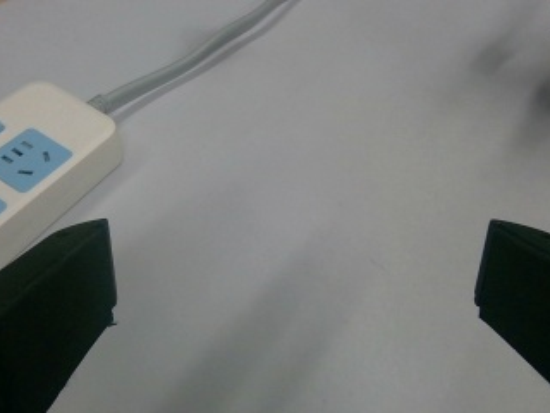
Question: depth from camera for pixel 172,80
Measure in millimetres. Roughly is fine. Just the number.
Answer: 288

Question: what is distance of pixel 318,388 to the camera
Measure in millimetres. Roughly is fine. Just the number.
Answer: 183

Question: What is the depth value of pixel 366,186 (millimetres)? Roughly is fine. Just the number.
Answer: 259

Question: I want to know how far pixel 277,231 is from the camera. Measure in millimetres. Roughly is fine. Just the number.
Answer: 228

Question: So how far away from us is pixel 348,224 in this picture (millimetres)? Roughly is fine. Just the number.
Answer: 239

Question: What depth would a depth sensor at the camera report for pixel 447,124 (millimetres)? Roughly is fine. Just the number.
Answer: 309

